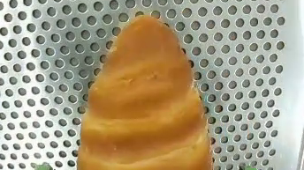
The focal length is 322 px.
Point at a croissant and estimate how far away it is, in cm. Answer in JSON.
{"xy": [145, 121], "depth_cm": 13.9}
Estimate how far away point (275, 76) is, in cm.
17.5
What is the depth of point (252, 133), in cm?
18.7
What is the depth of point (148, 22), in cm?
14.2
